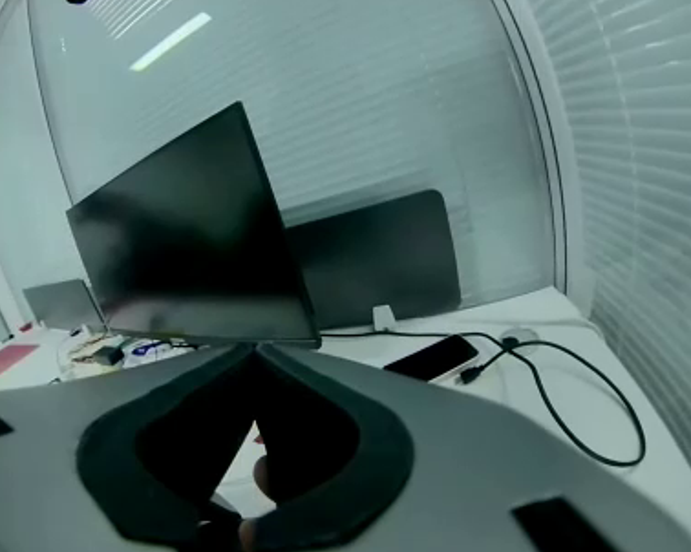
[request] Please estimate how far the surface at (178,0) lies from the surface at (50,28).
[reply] 61.3 centimeters
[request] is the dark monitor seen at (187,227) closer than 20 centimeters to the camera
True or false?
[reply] false
